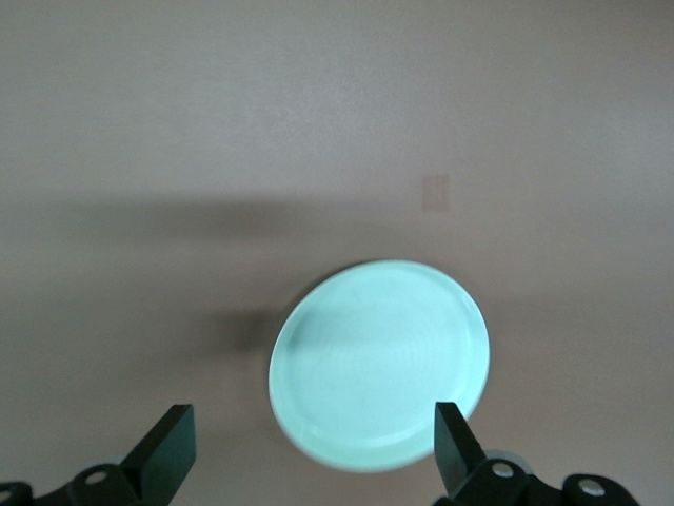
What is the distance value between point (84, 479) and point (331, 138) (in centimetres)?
24.8

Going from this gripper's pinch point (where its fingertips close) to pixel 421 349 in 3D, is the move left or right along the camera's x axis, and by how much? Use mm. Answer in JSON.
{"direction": "right", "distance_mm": 80}

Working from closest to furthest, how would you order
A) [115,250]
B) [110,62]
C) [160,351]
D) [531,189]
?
1. [110,62]
2. [115,250]
3. [160,351]
4. [531,189]

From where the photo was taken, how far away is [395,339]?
1.123 feet

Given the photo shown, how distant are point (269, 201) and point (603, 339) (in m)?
0.335

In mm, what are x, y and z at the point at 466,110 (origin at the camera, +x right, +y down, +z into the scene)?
(96, -112, 310)

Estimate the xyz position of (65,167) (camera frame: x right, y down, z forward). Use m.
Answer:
(-0.183, -0.060, 0.269)

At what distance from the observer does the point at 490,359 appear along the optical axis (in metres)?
0.364

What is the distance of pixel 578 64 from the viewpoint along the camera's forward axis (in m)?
0.318

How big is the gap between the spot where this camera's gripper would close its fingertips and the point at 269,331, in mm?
164

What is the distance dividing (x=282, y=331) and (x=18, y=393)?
19.7cm

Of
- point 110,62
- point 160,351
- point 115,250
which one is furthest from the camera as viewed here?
point 160,351

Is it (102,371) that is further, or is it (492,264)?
(492,264)

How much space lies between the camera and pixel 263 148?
290mm

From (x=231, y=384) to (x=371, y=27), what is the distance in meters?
0.287

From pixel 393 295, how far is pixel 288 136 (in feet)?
0.485

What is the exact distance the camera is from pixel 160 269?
0.969 feet

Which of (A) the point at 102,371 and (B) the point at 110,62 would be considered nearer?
(B) the point at 110,62

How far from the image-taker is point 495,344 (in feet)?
1.187

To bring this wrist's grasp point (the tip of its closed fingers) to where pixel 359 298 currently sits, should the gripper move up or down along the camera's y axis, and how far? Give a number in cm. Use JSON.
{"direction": "up", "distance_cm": 2.9}

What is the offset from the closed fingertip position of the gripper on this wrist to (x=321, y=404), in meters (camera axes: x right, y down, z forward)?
(-0.005, 0.061, 0.179)

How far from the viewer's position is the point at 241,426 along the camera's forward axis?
0.335m

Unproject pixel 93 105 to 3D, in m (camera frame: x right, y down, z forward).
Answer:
(-0.162, -0.099, 0.264)

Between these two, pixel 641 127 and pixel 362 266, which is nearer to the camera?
pixel 362 266

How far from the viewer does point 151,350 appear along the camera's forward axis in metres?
0.307

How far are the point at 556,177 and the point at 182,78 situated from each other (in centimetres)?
29.7

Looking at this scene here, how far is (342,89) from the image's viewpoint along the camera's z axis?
0.953 feet
